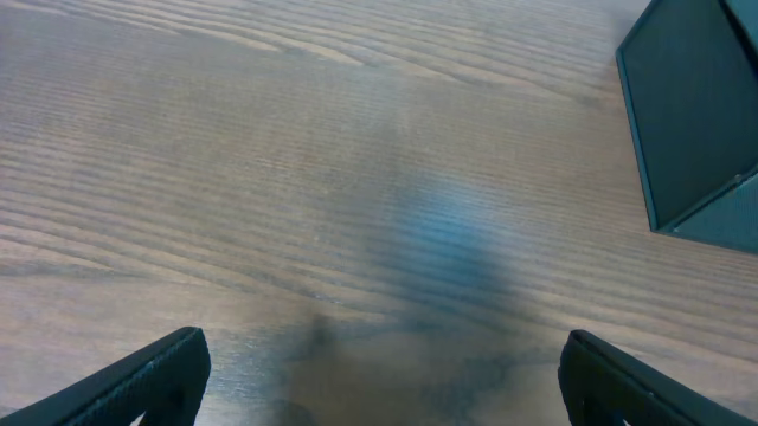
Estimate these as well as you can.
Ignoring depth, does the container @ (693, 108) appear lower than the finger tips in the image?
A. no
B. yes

A

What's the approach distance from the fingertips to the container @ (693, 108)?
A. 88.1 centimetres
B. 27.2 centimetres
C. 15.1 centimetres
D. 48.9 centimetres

C

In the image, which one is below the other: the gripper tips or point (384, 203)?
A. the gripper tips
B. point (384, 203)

A

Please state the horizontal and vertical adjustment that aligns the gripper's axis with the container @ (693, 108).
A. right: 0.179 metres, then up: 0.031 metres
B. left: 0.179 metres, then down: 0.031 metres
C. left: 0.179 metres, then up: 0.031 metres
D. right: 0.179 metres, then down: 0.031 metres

A

